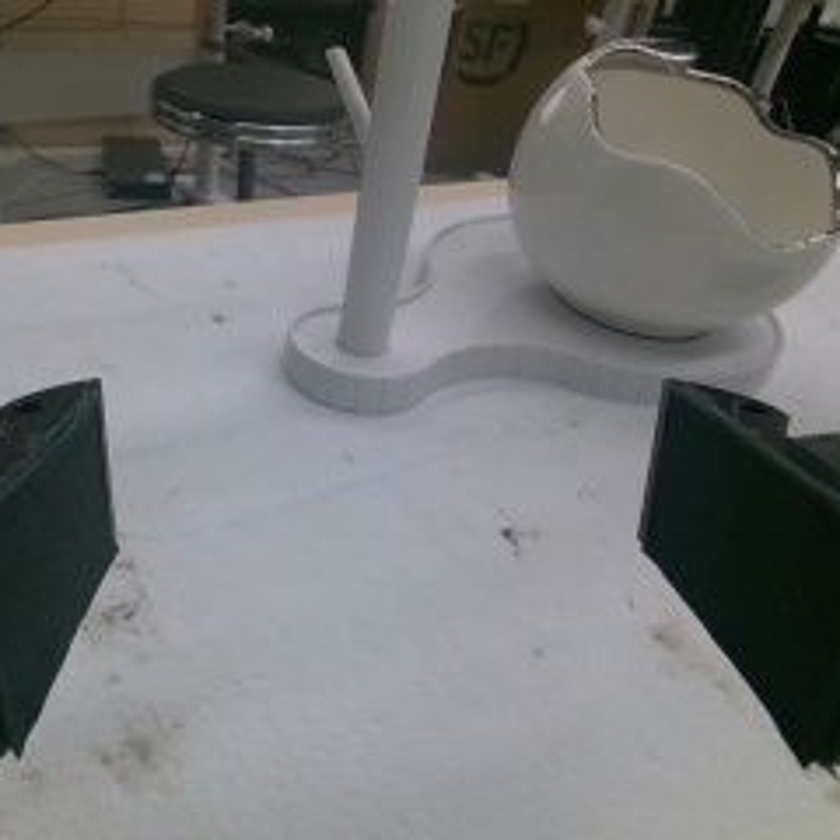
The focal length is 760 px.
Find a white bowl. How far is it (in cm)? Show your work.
Pixel: (673, 201)
Opposite edges: (533, 109), (793, 293)
Size in the image = √((793 − 533)² + (293 − 109)²) = 319 px
Actual size ≈ 12.5 cm
Depth = focal length × actual size ÷ size in the image = 760 × 12.5 ÷ 319 = 29.8 cm
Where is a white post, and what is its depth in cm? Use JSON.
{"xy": [379, 271], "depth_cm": 27.1}
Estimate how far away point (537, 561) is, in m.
0.227
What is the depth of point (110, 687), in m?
0.177
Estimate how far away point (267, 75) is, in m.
1.263
